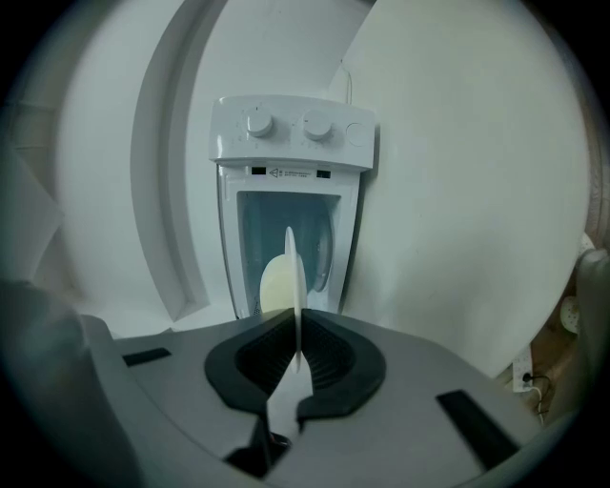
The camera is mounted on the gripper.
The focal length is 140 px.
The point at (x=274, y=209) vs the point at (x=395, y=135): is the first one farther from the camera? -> Yes
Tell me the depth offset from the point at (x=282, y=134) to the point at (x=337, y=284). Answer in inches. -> 5.1
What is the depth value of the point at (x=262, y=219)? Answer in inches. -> 18.9
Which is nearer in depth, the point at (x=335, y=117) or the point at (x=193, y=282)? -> point at (x=335, y=117)
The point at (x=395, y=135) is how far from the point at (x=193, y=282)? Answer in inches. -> 35.9
